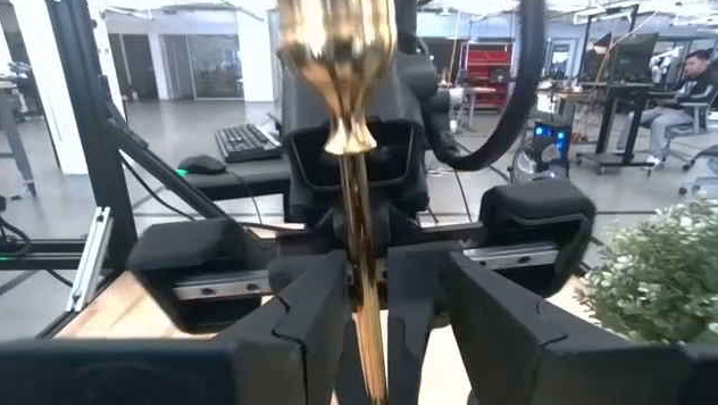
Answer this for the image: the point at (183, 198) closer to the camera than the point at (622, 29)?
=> Yep.
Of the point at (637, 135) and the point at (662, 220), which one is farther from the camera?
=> The point at (637, 135).
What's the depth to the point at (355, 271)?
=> 11.6 centimetres.
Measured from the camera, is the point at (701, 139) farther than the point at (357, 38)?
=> Yep.
